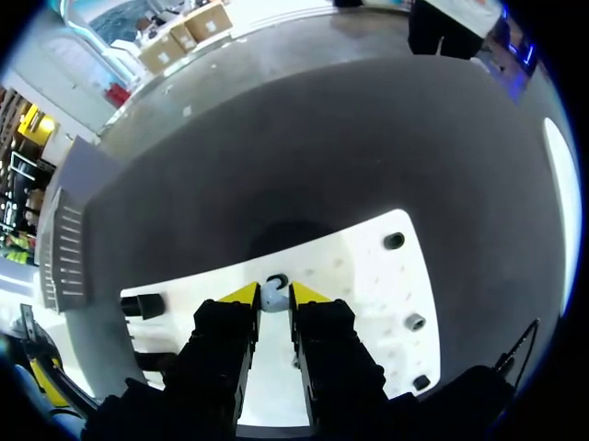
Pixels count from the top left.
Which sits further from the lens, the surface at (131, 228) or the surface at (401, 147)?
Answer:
The surface at (131, 228)
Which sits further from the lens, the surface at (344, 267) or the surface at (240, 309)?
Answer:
The surface at (344, 267)
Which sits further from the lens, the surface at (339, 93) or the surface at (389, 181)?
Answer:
The surface at (339, 93)
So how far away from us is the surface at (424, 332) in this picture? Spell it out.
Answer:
Eighty-eight millimetres
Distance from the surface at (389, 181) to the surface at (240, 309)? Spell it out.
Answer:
One hundred twenty-nine millimetres
